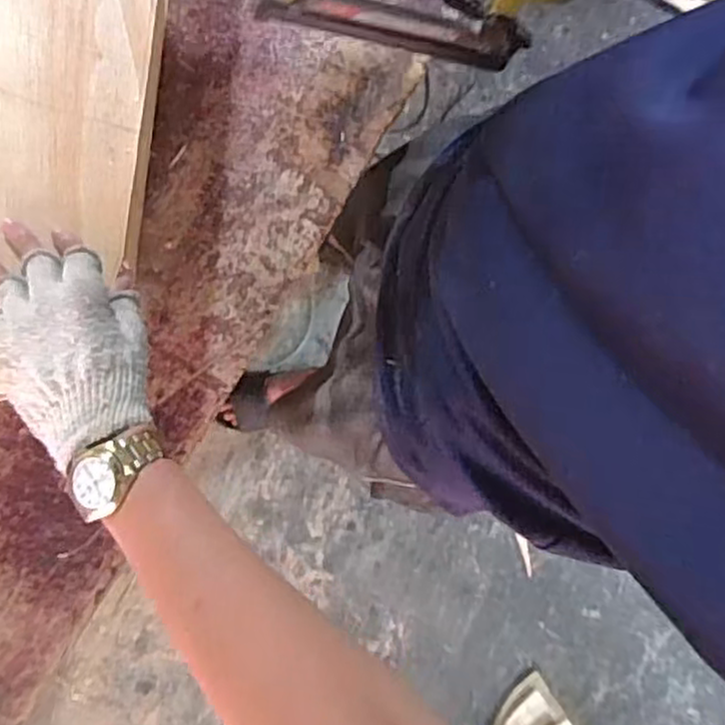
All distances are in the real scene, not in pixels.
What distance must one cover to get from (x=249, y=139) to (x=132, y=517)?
1.221 ft

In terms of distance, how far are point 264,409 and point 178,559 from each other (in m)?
0.927

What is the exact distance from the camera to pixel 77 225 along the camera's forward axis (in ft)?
1.521

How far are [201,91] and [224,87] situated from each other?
0.022m

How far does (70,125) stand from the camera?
0.463 meters

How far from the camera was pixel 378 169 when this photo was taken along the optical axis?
761mm

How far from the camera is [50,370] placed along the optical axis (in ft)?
1.302

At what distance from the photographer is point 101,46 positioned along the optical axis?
0.469m

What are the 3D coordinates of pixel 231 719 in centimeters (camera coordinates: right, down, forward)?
(-6.3, 15.3, 33.7)

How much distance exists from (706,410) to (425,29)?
32.7cm

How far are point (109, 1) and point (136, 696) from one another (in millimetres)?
1142

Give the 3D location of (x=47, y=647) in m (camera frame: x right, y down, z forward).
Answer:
(-0.249, 0.218, 0.556)

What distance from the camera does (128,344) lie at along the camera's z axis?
0.426 m

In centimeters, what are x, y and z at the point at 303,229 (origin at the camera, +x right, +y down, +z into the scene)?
(-5.7, -12.2, 62.6)

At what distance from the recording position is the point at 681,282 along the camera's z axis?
0.271m

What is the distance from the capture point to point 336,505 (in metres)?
1.359

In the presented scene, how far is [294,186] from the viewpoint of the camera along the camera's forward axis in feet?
2.053
